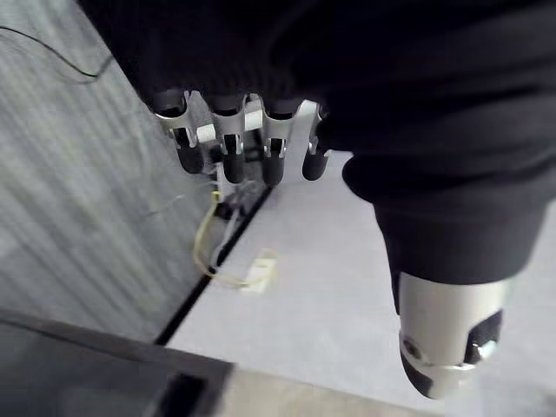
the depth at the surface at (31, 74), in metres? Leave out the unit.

0.570

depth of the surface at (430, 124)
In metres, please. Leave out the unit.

0.049

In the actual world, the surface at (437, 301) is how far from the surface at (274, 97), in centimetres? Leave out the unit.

6.8

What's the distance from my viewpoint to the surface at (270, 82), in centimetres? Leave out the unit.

6.5

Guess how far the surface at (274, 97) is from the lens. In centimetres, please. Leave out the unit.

6.9

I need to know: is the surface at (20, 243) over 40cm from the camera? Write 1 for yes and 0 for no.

1

